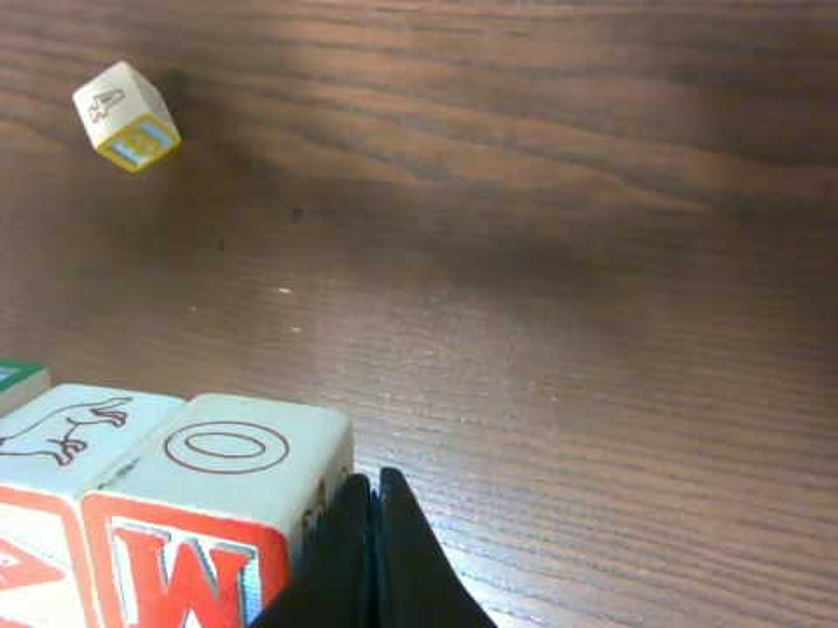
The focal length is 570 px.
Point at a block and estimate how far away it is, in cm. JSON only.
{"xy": [121, 105], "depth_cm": 24.1}
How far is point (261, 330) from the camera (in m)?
0.24
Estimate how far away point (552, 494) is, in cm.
20.6
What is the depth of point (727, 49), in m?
0.21
